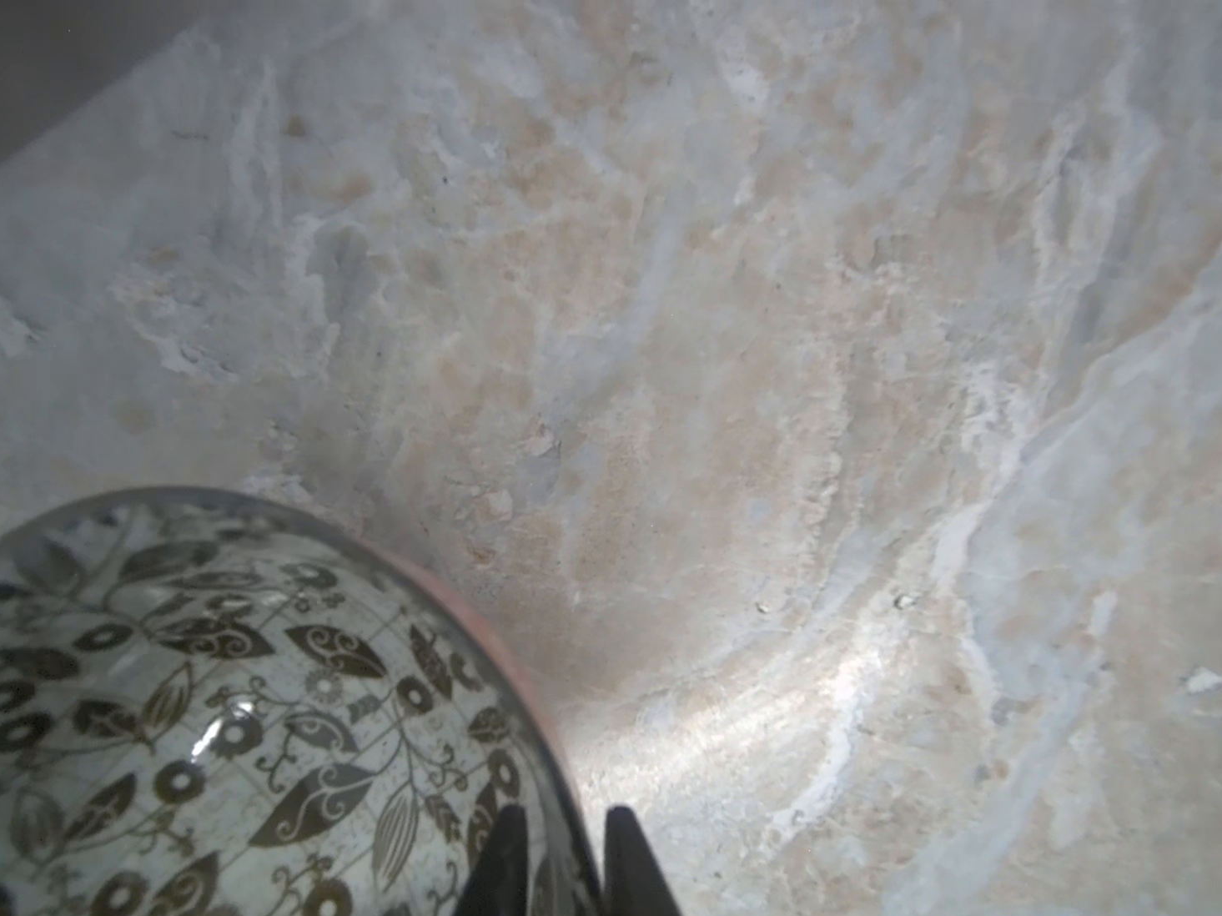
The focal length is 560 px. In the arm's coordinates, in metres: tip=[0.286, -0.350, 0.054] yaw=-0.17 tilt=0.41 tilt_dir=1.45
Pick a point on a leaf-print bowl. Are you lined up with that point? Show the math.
Leaf-print bowl: at (253, 790)
Where the gripper would land: (570, 725)
Gap right in the picture ≈ -0.067 m
Gap up in the picture ≈ -0.005 m
Picture right, in the arm's axes = (cos(yaw), sin(yaw)) = (cos(-0.17), sin(-0.17)) = (0.986, -0.169)
Picture up, in the arm's axes = (-sin(yaw), cos(yaw)) = (0.169, 0.986)
Move = gap right · picture right + gap up · picture up = -0.067 · (0.986, -0.169) + (-0.005) · (0.169, 0.986) = (-0.067, 0.006) m
New position = tip + move = (0.286, -0.350) + (-0.067, 0.006) = (0.219, -0.344) m
Distance to move = √((-0.067)² + 0.006²) = 0.067 m
Lined up (within 0.02 m)? 0.067 ≥ 0.02, so no
